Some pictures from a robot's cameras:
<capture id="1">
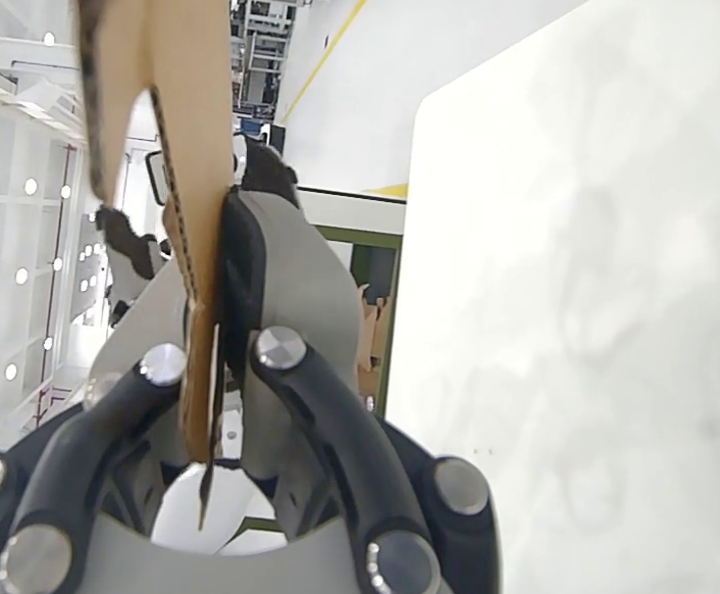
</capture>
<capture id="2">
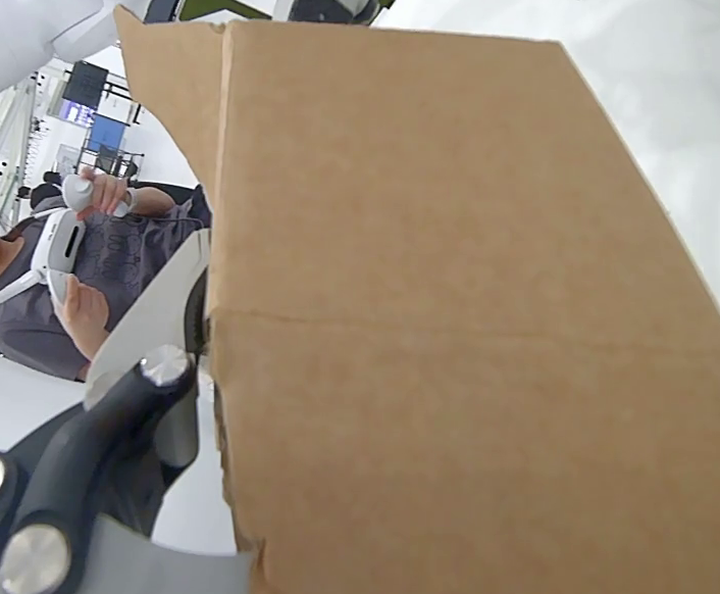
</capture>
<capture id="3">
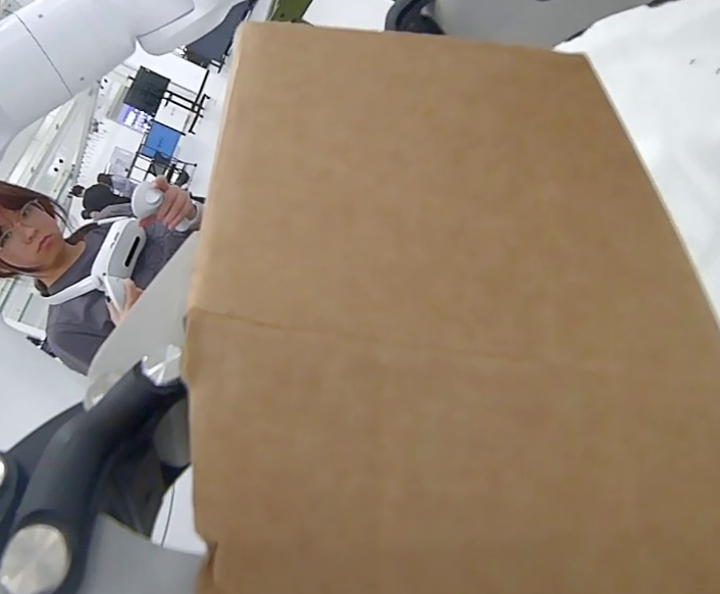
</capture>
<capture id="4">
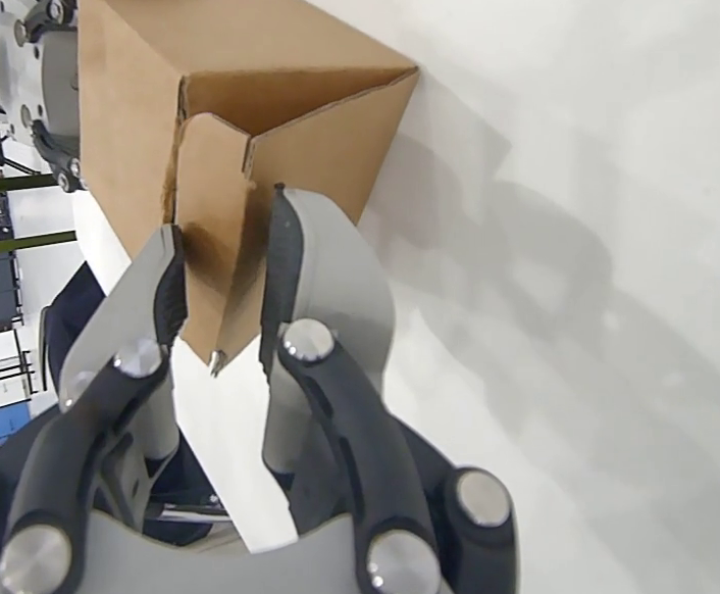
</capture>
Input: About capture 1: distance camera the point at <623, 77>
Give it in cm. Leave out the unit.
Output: 32.4
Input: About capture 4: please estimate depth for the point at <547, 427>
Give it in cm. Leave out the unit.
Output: 15.7
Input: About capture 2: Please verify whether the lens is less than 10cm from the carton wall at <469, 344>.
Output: Yes.
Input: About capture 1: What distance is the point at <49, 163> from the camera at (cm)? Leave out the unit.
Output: 616.9
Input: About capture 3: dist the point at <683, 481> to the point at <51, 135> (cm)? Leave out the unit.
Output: 620.7
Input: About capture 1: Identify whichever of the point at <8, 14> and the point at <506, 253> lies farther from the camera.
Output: point at <8, 14>
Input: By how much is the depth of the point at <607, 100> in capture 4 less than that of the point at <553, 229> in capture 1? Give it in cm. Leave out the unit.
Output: 26.2
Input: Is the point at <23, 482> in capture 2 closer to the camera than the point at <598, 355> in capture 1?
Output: Yes.
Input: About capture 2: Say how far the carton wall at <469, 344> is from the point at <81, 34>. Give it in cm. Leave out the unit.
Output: 41.7
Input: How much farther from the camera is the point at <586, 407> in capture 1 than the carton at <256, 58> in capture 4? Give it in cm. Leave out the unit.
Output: 23.3
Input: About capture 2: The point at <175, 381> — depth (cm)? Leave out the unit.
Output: 7.7
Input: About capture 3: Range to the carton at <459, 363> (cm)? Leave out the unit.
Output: 6.6
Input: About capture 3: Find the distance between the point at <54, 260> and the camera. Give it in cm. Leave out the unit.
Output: 83.9
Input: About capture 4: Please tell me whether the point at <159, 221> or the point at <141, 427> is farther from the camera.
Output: point at <159, 221>
